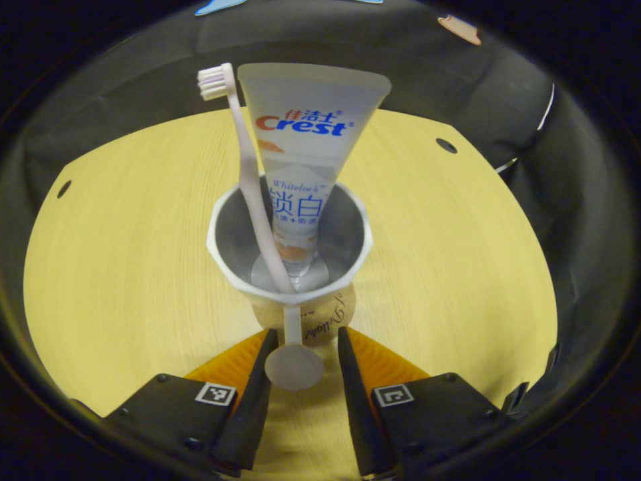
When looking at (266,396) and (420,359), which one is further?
(420,359)

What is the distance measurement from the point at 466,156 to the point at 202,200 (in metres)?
0.591

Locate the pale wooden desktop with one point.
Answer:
[124, 266]

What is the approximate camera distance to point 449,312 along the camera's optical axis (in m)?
0.213

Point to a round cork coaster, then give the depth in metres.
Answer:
[330,314], 0.197 metres

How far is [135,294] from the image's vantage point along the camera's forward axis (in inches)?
6.71

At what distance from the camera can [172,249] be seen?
0.677 feet

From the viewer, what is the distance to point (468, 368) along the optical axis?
6.93 inches

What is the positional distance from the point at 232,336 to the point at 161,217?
7.72 inches

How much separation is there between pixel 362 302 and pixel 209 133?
1.407ft

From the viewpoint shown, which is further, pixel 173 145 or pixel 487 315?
pixel 173 145

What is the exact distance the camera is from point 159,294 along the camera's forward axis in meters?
0.178

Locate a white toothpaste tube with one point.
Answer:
(308,133)

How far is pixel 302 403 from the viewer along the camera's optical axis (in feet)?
0.478

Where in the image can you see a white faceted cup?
(351, 230)

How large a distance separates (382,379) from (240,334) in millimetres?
144

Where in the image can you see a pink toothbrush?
[249, 174]

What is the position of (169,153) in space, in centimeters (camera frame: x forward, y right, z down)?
(29.5, -27.8, -18.7)

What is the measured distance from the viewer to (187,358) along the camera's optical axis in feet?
0.492

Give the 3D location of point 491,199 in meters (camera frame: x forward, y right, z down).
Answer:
(0.345, 0.372, -0.103)

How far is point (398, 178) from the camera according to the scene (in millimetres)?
318

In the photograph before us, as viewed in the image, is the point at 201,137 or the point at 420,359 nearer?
the point at 420,359
